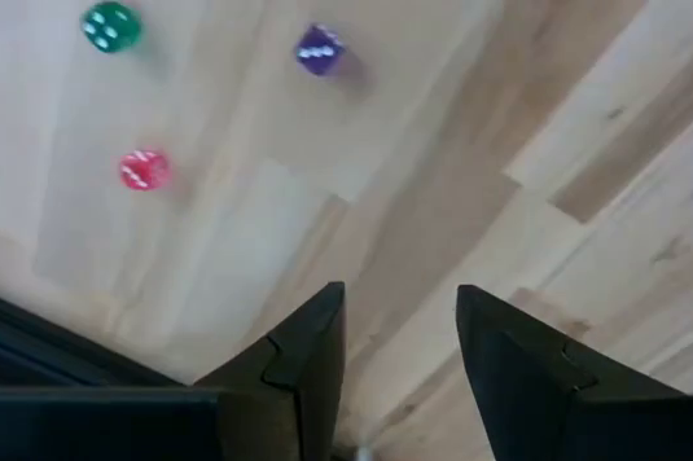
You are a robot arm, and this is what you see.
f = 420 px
If the image were mirrored left to right before planning, on which side, right or left, would the green die at column 113, row 27 appear?
Answer:
right
If a wipe transition reveals the image starting from the left edge, is the gripper revealed after or before the green die at column 113, row 27?
Answer:
after
Between the red die at column 144, row 163 and the image centre, which has the smaller pixel x-coordinate, the centre or the object?
Answer:
the object
